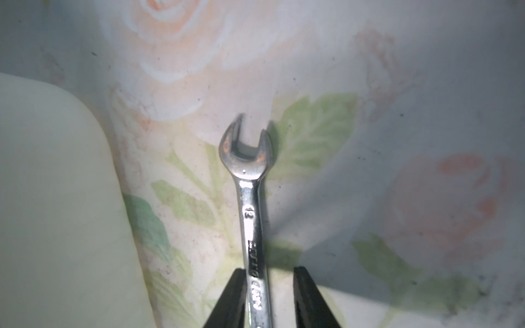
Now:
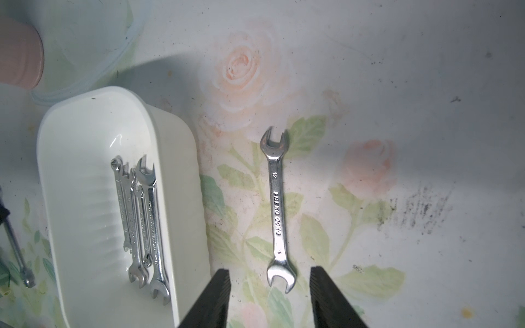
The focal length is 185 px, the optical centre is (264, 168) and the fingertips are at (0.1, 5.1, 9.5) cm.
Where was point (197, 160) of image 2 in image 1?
[115, 171]
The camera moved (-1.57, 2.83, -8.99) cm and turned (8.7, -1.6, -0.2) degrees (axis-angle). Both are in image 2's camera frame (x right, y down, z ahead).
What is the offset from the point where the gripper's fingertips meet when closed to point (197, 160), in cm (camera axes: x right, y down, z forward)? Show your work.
Same point in image 1: (115, 171)
Lens distortion: small
Corrected for the turn = (115, 171) rotated by (-8.7, 1.6, 0.2) degrees = (121, 198)
Parallax in x = 121 - 197 = -76 px
Pixels from centre = 121 - 264 = -143 px
Depth = (focal length * move right - pixels from centre * move ahead) / parallax = (185 * (-1.57) - (-143) * (-8.99)) / (-76) = (-290.45 - 1285.57) / (-76) = -1576.02 / (-76) = 20.7 cm
Right of the camera = (x - centre x) * depth / focal length = (197 - 264) * 20.7 / 185 = -7.5 cm
Down from the camera = (y - centre y) * depth / focal length = (160 - 168) * 20.7 / 185 = -0.9 cm
Offset = (right, down, depth) - fingertips = (-7.5, -0.9, 20.7) - (0.1, 5.1, 9.5) = (-7.6, -6.0, 11.2) cm
Would closing now pinch that exact spot? no
